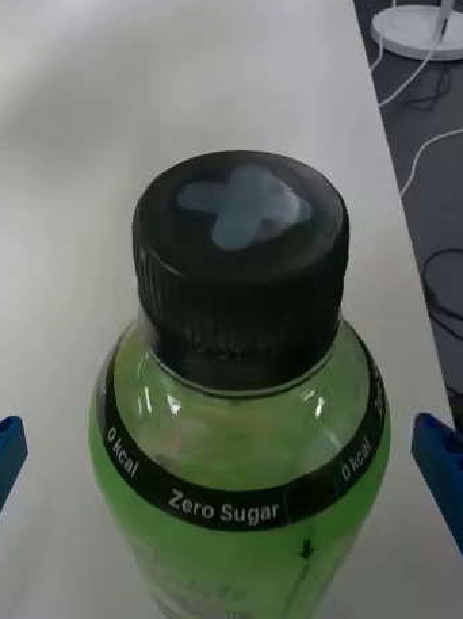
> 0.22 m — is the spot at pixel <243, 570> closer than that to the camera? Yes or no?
Yes
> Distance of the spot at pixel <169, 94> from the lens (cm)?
Seen from the camera, the spot at pixel <169, 94> lies at a depth of 50.8 cm.
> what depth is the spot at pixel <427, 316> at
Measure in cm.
The camera sees the spot at pixel <427, 316> at a depth of 33.3 cm.
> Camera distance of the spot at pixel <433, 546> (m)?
Along the camera's viewing axis, the spot at pixel <433, 546> is 0.247 m out.
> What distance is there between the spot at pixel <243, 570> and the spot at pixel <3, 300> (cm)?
The vector from the spot at pixel <243, 570> to the spot at pixel <3, 300> has a length of 28.7 cm.
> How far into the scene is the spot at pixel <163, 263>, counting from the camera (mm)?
Looking through the camera, the spot at pixel <163, 263> is about 67 mm away.
